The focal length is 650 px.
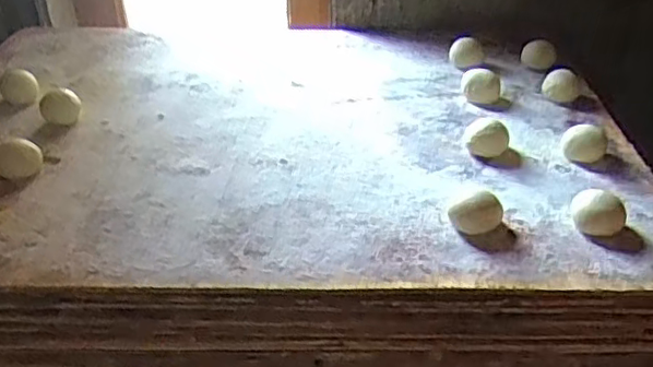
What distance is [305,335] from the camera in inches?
15.98

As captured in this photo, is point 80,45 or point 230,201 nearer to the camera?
point 230,201

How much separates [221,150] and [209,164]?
2.2 centimetres

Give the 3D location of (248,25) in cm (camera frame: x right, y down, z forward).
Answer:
(-12.0, -24.3, 99.6)

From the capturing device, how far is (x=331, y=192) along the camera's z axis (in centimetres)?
47.0

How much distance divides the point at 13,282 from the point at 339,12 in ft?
1.699

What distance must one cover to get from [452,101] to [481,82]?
0.031 m

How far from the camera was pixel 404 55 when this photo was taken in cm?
69.7

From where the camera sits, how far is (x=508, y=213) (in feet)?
1.458

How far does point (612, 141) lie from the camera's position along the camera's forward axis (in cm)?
52.9

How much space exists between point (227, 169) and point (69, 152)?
0.136 m

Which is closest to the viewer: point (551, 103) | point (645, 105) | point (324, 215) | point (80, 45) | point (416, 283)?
point (416, 283)

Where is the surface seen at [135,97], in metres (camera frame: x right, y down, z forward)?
(-0.179, -0.081, 0.608)

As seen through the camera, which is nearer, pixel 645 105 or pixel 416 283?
pixel 416 283

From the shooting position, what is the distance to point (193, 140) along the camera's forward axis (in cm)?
53.8

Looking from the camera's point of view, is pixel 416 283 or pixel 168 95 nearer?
pixel 416 283

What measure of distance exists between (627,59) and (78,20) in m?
0.697

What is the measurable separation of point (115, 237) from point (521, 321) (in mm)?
267

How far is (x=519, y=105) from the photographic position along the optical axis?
587 mm

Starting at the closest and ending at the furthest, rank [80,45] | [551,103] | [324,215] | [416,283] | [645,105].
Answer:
[416,283], [324,215], [551,103], [80,45], [645,105]

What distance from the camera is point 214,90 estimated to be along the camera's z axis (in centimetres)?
62.0

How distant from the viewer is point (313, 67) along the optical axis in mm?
861

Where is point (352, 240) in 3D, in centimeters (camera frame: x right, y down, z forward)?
(1.7, 3.7, 42.2)
